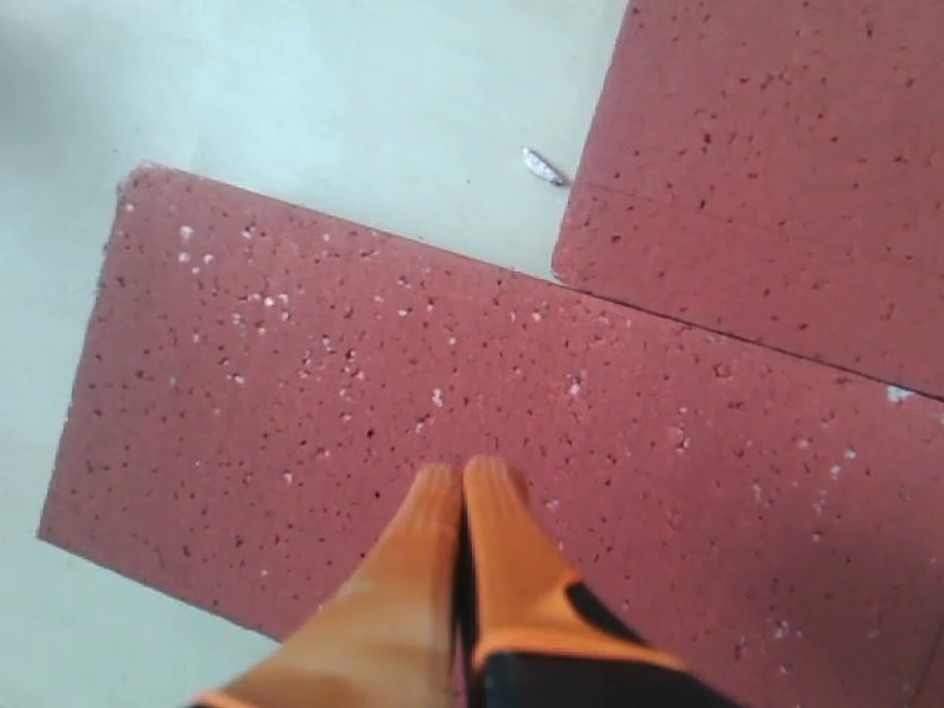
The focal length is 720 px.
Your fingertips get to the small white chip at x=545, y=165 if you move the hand 2.6 centimeters right, 3.8 centimeters up and 13.5 centimeters forward.
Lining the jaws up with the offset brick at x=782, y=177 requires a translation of 7.6 centimeters right and 4.3 centimeters up.
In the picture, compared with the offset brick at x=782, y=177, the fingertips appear lower.
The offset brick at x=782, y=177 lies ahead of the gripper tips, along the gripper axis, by 7.5 centimeters.
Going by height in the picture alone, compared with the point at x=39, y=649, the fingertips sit higher.
